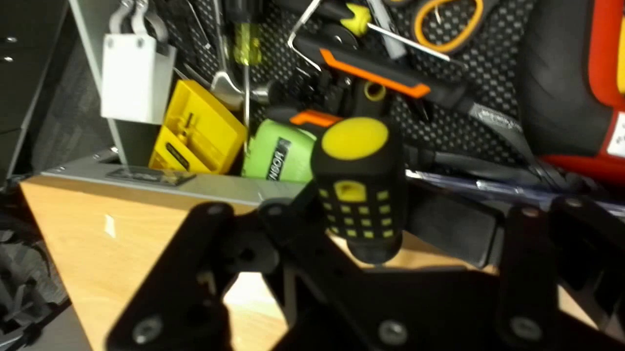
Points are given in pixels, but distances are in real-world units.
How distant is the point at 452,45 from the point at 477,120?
0.067 m

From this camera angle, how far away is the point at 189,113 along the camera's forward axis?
0.350 metres

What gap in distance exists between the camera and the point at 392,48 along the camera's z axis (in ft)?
0.992

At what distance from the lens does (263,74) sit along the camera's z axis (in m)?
0.363

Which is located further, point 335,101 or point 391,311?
point 335,101

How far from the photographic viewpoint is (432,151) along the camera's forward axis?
1.121ft

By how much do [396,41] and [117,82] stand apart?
253 millimetres

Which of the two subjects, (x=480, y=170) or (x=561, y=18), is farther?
(x=480, y=170)

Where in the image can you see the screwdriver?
(355, 142)

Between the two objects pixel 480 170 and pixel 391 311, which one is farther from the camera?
pixel 480 170

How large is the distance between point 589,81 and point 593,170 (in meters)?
0.071

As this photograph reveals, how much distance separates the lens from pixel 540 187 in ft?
1.014

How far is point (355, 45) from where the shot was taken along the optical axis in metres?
0.308

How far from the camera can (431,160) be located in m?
0.342

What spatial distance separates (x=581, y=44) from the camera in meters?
0.233

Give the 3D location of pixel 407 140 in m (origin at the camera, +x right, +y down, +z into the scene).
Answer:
(0.092, -0.036, 0.349)

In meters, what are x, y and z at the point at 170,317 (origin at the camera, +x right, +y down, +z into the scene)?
(-0.031, 0.030, 0.078)

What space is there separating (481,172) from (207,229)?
11.44 inches
